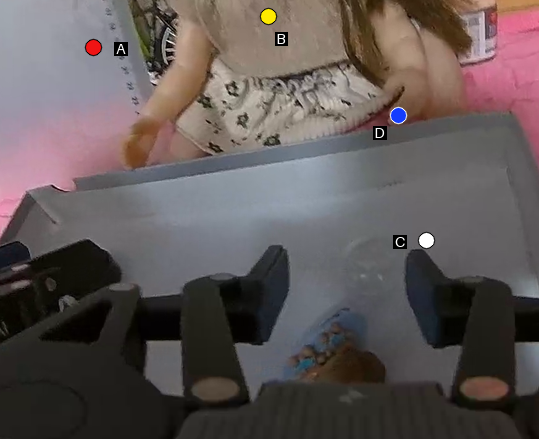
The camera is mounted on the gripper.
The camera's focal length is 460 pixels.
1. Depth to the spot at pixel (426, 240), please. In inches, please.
7.5in.
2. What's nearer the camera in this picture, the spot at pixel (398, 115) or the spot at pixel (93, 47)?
The spot at pixel (398, 115).
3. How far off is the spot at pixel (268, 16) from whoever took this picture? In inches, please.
9.1in.
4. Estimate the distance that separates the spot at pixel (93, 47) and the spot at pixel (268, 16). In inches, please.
5.0in.
